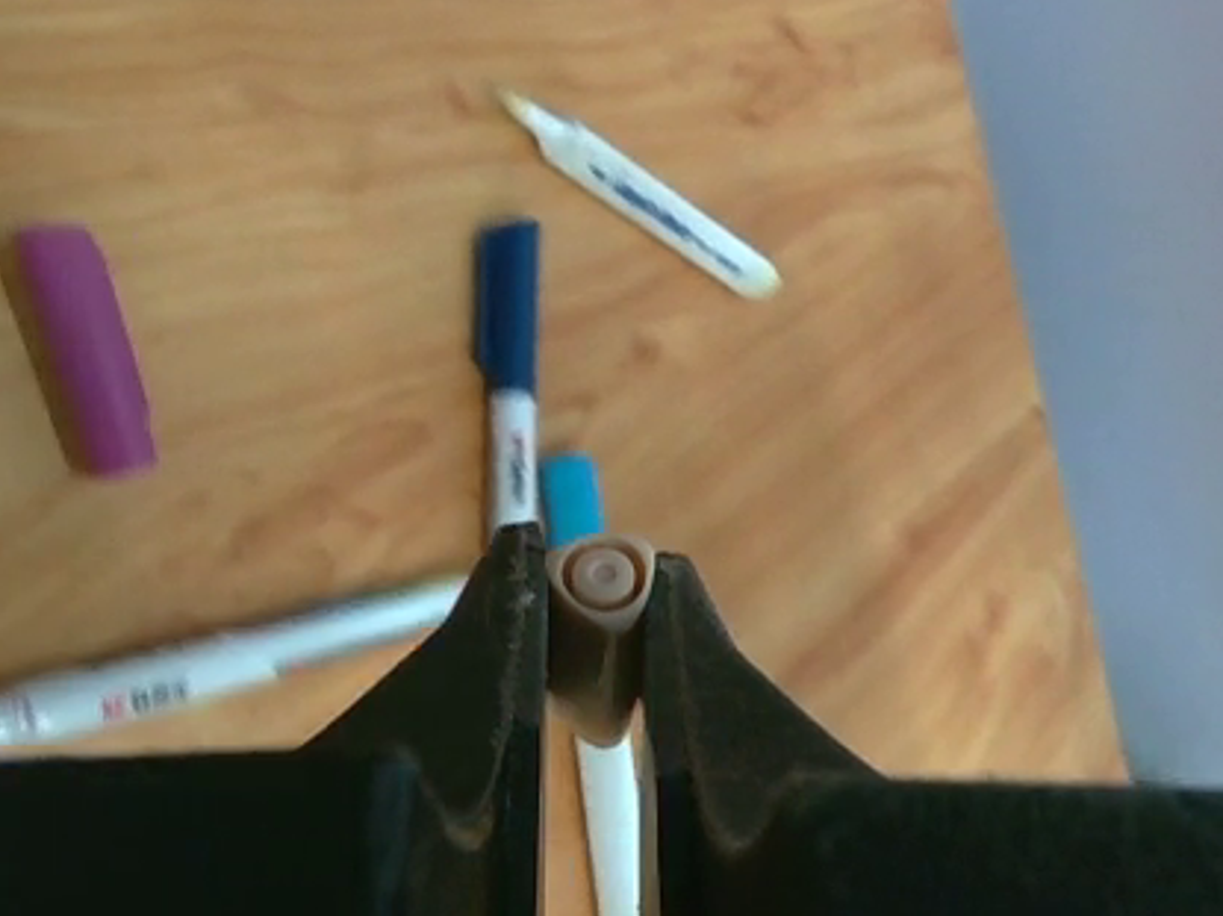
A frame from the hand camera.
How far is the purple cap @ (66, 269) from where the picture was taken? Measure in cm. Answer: 18.4 centimetres.
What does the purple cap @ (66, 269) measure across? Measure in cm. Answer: 1.2 centimetres.
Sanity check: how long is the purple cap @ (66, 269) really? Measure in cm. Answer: 4.2 centimetres.
